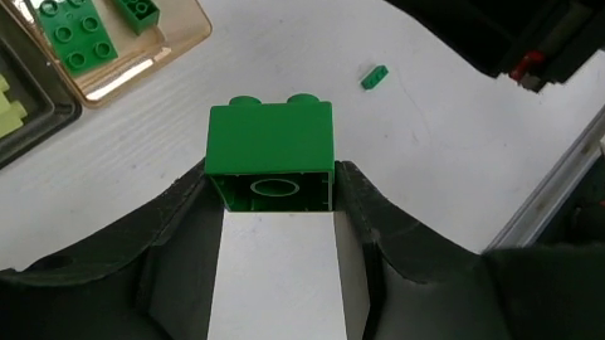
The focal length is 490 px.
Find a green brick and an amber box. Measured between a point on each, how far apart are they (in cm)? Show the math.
Green brick: at (268, 160), depth ≈ 12.3 cm
Amber box: at (181, 20), depth ≈ 29.3 cm
Difference across the image ≈ 9.1 cm
Depth difference = 29.3 − 12.3 = 17.0 cm
Straight-line distance = √(difference across the image² + depth difference²) = √(9.1² + 17.0²) = 19.3 cm
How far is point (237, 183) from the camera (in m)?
0.144
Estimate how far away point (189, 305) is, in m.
0.104
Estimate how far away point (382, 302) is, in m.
0.065
